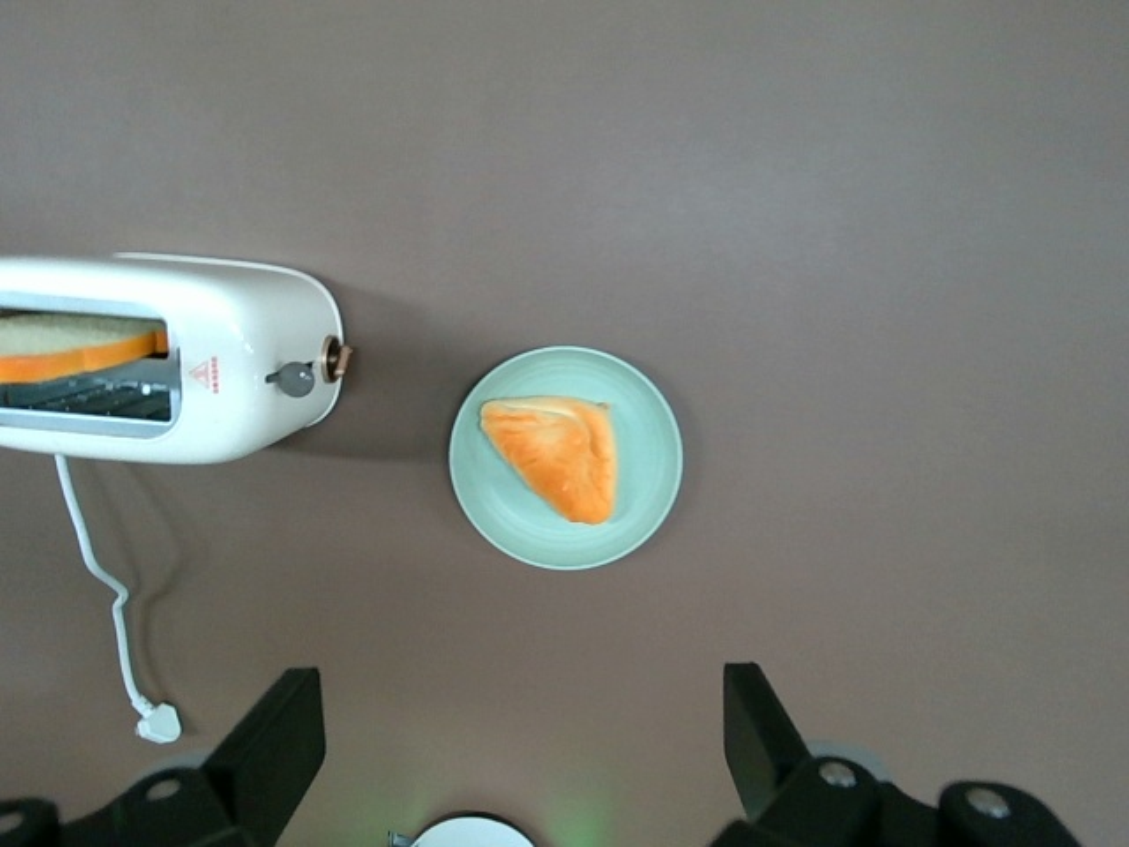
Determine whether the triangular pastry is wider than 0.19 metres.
no

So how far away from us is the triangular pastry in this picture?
around 0.554 metres

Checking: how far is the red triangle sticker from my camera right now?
around 0.431 metres

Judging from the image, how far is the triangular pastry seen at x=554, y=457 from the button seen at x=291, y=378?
around 0.209 metres

